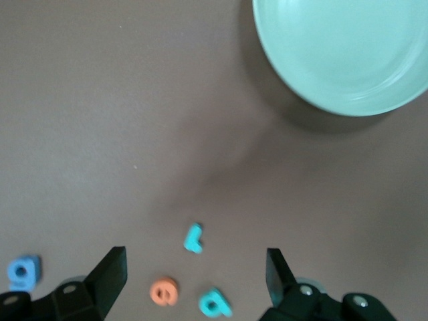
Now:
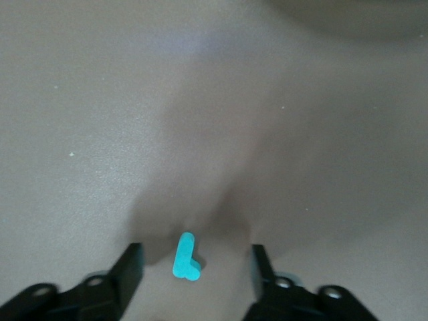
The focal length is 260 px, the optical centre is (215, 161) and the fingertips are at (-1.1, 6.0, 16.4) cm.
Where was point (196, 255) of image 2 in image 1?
[201, 239]
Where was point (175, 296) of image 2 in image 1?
[184, 261]
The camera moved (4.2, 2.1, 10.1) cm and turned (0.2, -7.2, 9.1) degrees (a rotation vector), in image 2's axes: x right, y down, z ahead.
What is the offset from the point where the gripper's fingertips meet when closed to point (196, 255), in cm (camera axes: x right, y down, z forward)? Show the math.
In image 1: (201, 239)
Lens distortion: small
Corrected for the turn = (201, 239) rotated by (-0.2, 7.2, -9.1) degrees = (246, 239)
Parallax in x = 246 - 196 = 50 px
Pixels from centre = 246 - 215 = 31 px
Depth = (focal length * move right - pixels from centre * move ahead) / parallax = (260 * 4.2 - 31 * 10.1) / 50 = (1092 - 313.1) / 50 = 778.9 / 50 = 15.6 cm
Right of the camera = (x - centre x) * depth / focal length = (196 - 215) * 15.6 / 260 = -1.1 cm
Down from the camera = (y - centre y) * depth / focal length = (255 - 161) * 15.6 / 260 = 5.6 cm
Offset = (right, down, depth) - fingertips = (-1.1, 5.6, 15.6) - (-1.1, 6.0, 16.4) = (0.0, -0.4, -0.8) cm
Between the fingers? yes
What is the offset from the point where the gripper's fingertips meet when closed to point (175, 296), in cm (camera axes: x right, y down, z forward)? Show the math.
In image 1: (184, 261)
Lens distortion: small
Corrected for the turn = (184, 261) rotated by (-0.2, 7.2, -9.1) degrees = (233, 263)
Parallax in x = 233 - 175 = 58 px
Pixels from centre = 233 - 215 = 18 px
Depth = (focal length * move right - pixels from centre * move ahead) / parallax = (260 * 4.2 - 18 * 10.1) / 58 = (1092 - 181.8) / 58 = 910.2 / 58 = 15.7 cm
Right of the camera = (x - centre x) * depth / focal length = (175 - 215) * 15.7 / 260 = -2.4 cm
Down from the camera = (y - centre y) * depth / focal length = (296 - 161) * 15.7 / 260 = 8.2 cm
Offset = (right, down, depth) - fingertips = (-2.4, 8.2, 15.7) - (-1.1, 6.0, 16.4) = (-1.3, 2.2, -0.7) cm
Between the fingers? no
